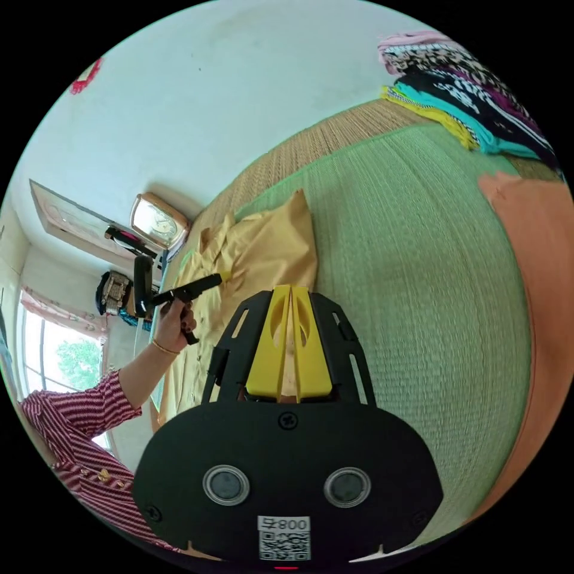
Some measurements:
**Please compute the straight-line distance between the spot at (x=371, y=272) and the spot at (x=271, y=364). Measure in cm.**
about 19.4 centimetres

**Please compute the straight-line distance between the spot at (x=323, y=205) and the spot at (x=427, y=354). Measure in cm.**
about 29.5 centimetres

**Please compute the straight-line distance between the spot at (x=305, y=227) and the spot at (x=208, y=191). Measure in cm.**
about 78.9 centimetres

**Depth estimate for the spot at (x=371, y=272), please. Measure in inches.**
about 8.3 inches

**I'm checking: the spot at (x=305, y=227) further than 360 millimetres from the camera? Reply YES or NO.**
NO

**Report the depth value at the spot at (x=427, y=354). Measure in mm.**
about 143 millimetres

